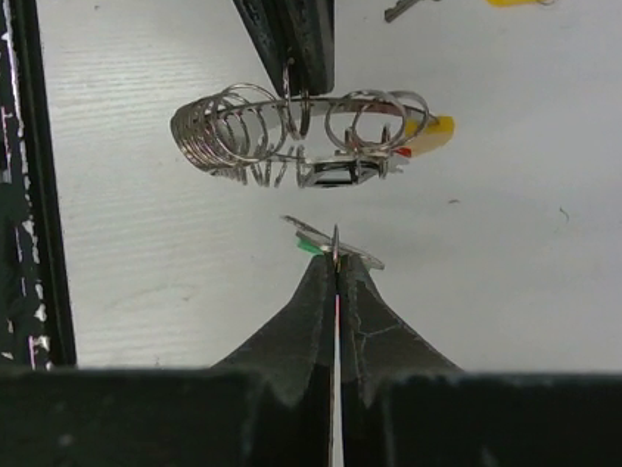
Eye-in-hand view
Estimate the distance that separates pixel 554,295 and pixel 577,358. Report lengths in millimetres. I get 43 millimetres.
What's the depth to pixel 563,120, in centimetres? 35.8 centimetres or so.
